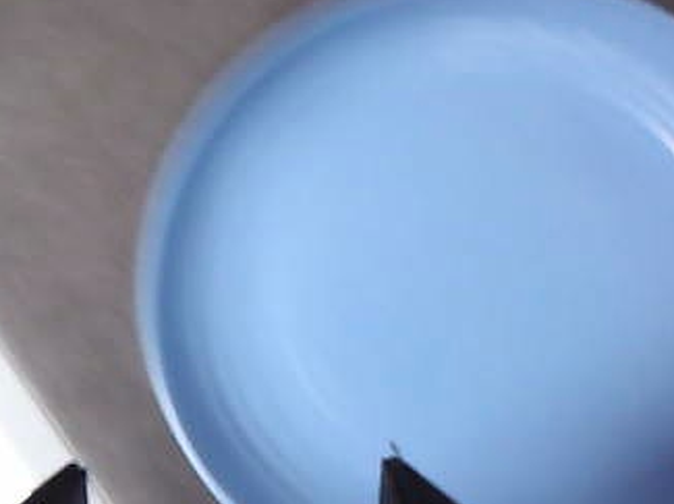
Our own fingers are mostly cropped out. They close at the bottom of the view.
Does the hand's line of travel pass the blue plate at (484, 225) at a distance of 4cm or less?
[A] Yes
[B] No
B
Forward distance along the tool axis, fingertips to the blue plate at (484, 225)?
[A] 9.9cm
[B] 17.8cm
B
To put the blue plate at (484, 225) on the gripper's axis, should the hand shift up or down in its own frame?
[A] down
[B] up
A
